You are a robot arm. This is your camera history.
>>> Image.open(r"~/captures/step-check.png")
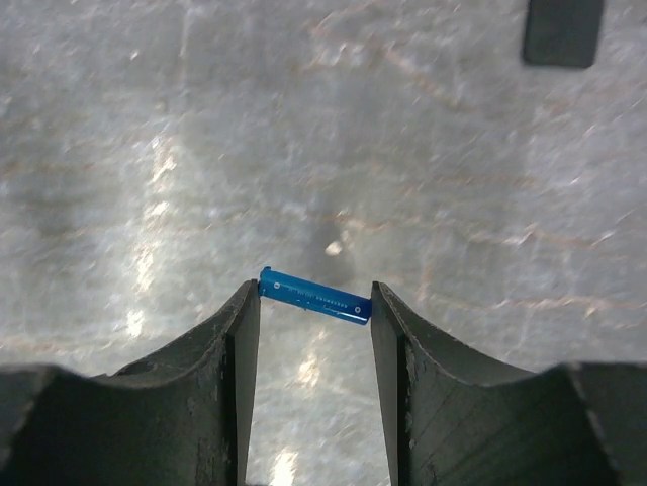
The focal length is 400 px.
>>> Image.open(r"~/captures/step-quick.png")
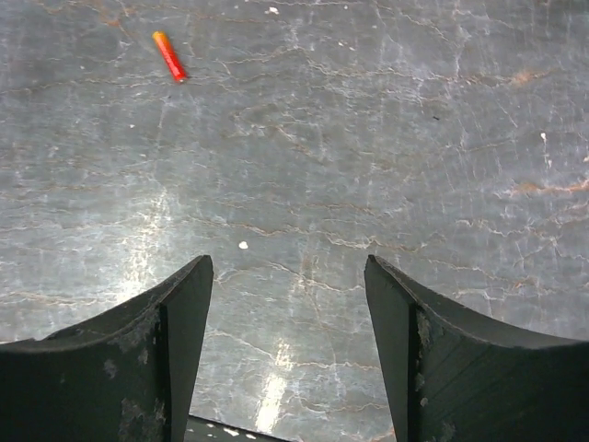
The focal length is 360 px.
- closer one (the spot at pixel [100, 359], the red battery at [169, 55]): the spot at pixel [100, 359]
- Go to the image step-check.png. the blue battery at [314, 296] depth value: 145mm
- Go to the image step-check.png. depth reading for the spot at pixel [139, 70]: 189mm
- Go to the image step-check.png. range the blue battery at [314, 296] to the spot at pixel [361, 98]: 110mm
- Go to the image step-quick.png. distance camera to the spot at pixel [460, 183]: 320mm
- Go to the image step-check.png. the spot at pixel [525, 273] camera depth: 224mm
